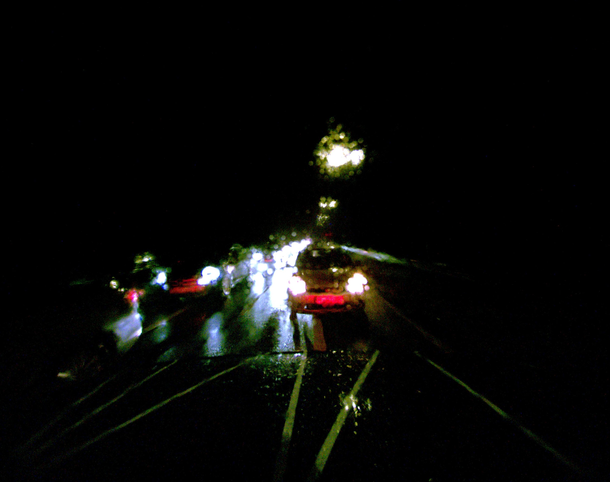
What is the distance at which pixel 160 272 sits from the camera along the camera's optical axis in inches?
215

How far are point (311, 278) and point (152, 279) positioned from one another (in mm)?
4092

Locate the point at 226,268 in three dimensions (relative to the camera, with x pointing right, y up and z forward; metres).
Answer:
(-2.49, -0.79, 6.74)

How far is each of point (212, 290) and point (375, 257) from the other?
8909 mm

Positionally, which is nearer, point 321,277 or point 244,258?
point 321,277

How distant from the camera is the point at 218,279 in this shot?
6.01m

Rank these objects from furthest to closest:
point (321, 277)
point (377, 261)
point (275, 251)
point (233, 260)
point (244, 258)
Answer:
point (275, 251), point (377, 261), point (244, 258), point (233, 260), point (321, 277)

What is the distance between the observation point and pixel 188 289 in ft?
18.4

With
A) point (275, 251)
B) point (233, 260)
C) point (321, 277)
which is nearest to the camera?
point (321, 277)

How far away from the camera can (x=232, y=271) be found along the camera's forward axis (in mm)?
7022

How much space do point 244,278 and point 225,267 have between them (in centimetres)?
151

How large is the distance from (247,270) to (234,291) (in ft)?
4.16

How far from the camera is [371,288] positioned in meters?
7.21

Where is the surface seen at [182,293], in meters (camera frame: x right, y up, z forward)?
(-3.23, -1.31, 5.57)

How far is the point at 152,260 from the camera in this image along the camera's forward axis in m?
5.54

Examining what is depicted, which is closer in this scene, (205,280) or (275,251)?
(205,280)

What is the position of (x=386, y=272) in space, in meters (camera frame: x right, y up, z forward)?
(3.54, -1.30, 9.41)

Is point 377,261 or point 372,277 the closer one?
point 372,277

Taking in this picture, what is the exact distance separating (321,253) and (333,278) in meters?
1.29

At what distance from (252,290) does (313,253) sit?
3.30 meters

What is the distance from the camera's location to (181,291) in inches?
218

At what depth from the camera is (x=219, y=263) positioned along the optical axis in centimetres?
858

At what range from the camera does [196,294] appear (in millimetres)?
5606
